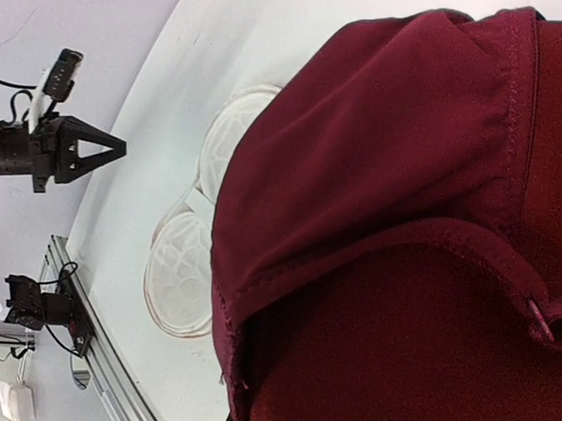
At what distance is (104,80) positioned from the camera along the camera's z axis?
65.2cm

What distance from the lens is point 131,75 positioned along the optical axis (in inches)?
26.96

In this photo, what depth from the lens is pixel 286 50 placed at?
44.1cm

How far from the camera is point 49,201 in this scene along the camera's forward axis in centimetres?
68.9

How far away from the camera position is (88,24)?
573mm

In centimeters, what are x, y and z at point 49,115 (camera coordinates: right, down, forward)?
(-24.7, -10.5, 33.8)

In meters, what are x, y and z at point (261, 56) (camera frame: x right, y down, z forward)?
(-0.025, -0.204, 0.466)

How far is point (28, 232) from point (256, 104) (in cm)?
60.9

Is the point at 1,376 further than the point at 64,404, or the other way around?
the point at 1,376

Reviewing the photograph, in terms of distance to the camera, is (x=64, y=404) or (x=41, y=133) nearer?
(x=41, y=133)

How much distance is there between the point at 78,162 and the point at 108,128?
1.257ft

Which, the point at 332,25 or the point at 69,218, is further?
the point at 69,218

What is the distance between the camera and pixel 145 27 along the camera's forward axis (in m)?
0.652

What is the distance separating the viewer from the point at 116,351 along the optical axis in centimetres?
53.9

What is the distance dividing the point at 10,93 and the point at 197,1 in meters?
0.388

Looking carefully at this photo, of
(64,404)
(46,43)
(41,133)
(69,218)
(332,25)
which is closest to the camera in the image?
(41,133)

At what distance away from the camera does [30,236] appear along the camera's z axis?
27.30 inches

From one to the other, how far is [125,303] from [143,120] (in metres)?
0.319

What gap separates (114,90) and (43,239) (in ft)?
1.208

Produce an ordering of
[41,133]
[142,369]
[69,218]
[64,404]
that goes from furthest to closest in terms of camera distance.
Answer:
[69,218] → [64,404] → [142,369] → [41,133]

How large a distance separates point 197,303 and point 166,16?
581mm

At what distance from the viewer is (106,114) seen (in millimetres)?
690

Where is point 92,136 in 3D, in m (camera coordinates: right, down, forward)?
(-0.201, -0.081, 0.361)
